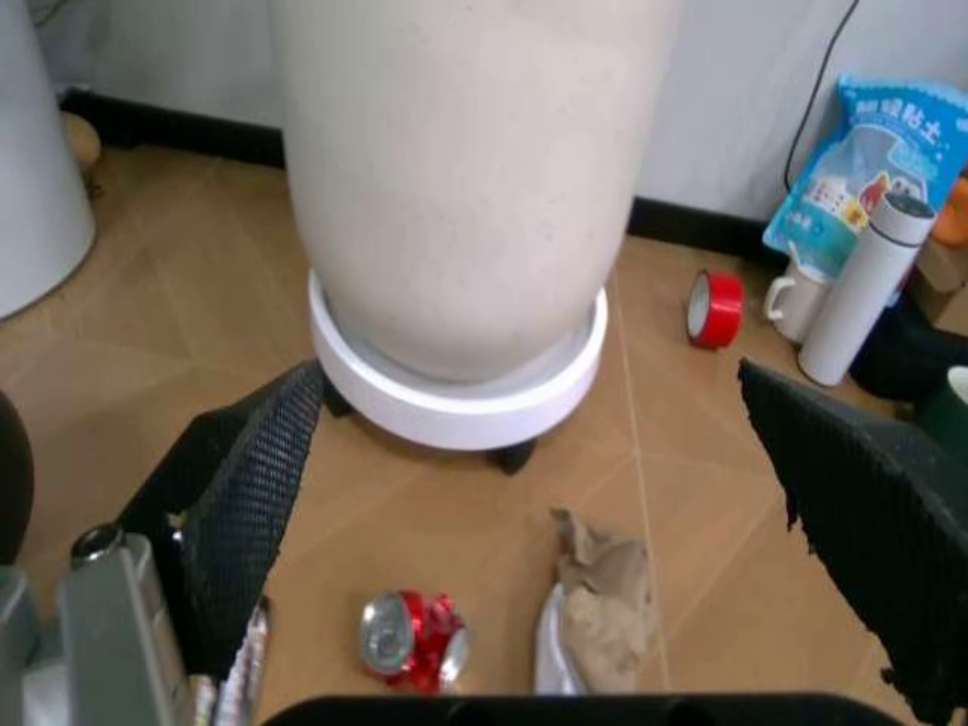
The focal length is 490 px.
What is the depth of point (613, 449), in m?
0.646
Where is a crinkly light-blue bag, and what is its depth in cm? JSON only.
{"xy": [899, 139], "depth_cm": 72.8}
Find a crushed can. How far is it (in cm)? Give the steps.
Pixel: (415, 642)
Edge pixels: (360, 642), (468, 642)
Size in pixels = 468 - 360 = 108 px
Real size ~ 9.5 cm
Depth = focal length * real size / size in pixels = 490 * 9.5 / 108 = 43.1 cm
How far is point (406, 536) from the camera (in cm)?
54.5
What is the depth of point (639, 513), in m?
0.595
